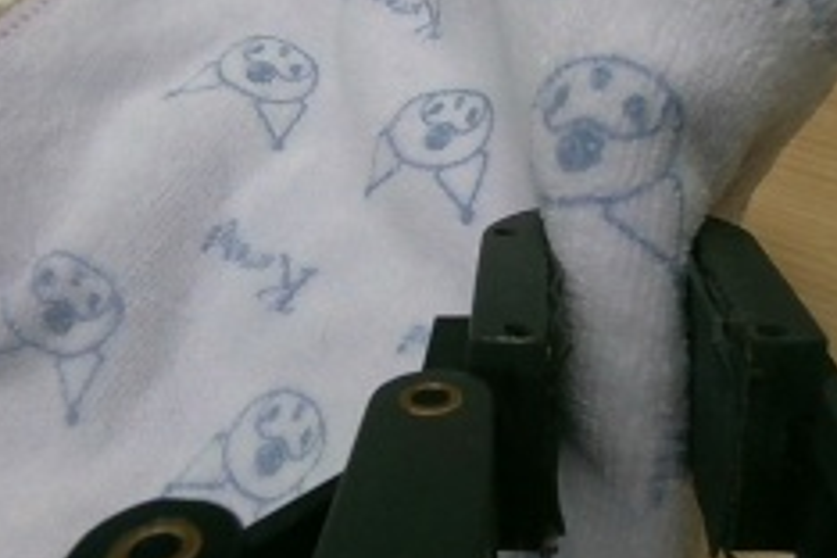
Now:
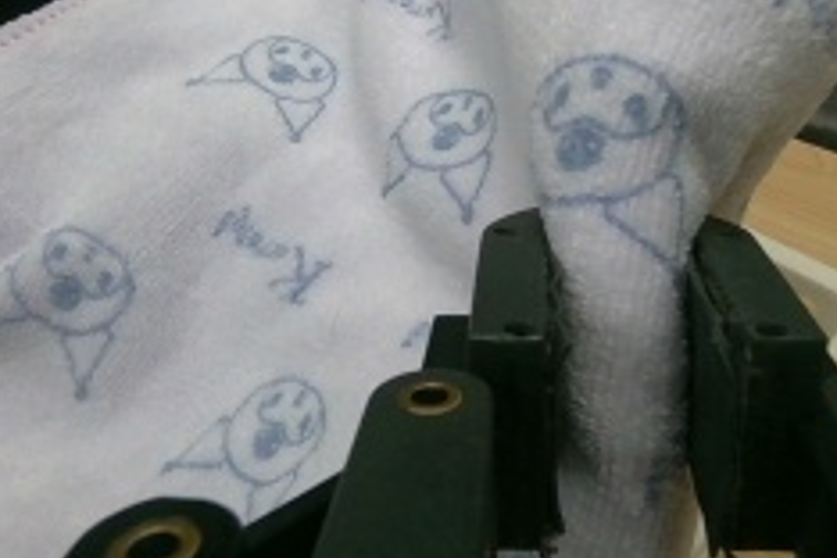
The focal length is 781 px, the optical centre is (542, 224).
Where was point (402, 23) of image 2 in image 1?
moved
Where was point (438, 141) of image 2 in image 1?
moved
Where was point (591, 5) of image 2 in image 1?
moved
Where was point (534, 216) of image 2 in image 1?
moved
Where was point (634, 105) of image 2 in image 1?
moved
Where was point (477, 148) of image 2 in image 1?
moved
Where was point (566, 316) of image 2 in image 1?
moved
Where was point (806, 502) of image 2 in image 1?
on the gripper
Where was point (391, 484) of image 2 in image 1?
on the gripper
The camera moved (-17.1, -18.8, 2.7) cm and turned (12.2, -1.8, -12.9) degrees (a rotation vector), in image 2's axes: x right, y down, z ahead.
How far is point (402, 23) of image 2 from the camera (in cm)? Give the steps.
In image 1: it moved, so can't triangulate
Estimated depth ≈ 15.3 cm
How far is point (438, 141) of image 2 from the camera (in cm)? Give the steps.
In image 1: it moved, so can't triangulate
Estimated depth ≈ 12.5 cm
